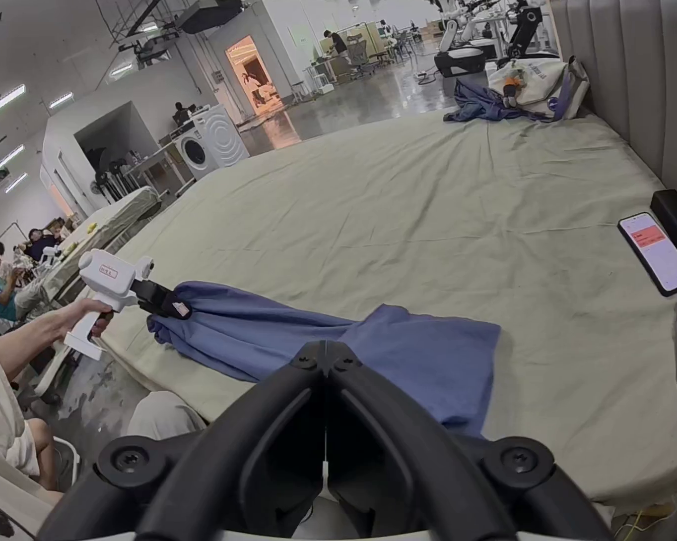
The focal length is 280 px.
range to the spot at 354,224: 1.9 ft
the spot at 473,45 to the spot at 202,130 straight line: 13.3 ft
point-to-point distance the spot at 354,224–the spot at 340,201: 0.4 ft
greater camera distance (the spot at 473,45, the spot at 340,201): the spot at 473,45
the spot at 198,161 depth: 10.1 ft
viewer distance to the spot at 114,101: 15.3 ft
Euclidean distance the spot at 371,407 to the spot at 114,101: 27.4 ft
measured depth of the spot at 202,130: 9.0 ft
